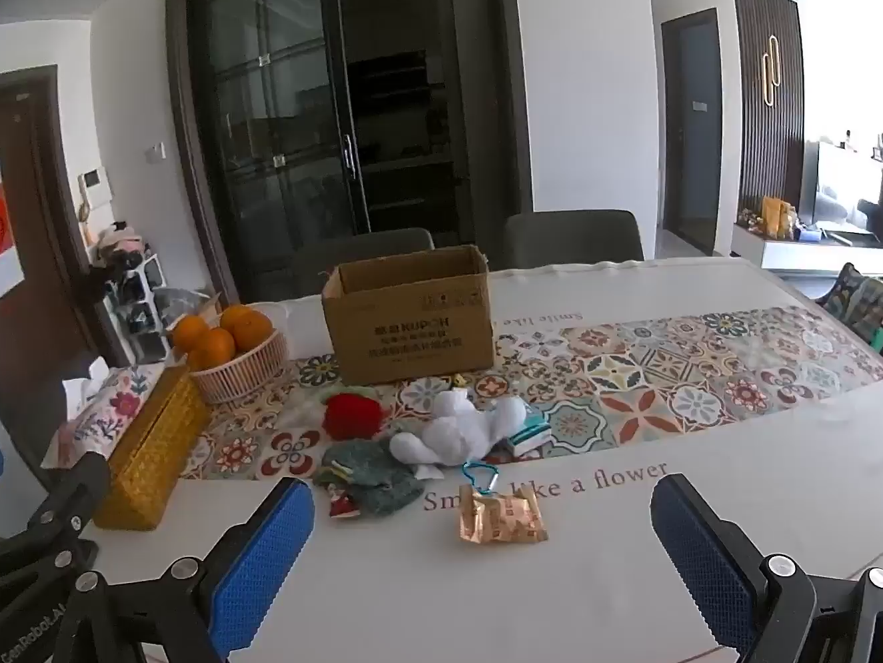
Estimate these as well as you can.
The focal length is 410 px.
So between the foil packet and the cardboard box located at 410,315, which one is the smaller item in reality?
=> the foil packet
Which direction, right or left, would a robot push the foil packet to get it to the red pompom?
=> left
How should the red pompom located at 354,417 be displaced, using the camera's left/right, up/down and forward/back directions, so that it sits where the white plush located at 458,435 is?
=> right: 131mm, down: 11mm, back: 45mm
